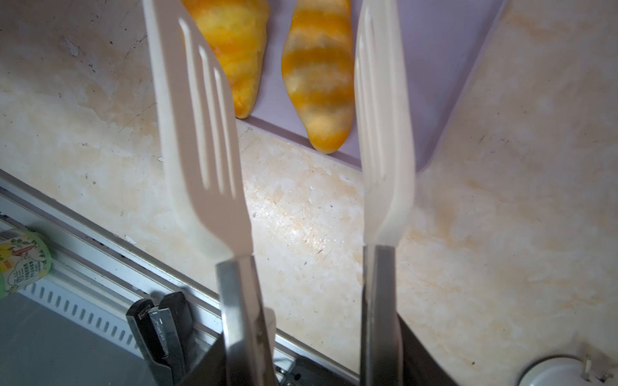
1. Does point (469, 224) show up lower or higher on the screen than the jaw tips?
Higher
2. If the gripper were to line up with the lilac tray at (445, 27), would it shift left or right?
Right
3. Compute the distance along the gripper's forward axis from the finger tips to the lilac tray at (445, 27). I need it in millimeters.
About 157 millimeters
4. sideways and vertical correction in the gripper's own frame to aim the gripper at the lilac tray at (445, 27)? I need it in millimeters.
114 millimeters to the right, then 119 millimeters up
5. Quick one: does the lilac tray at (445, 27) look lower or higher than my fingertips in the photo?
Higher
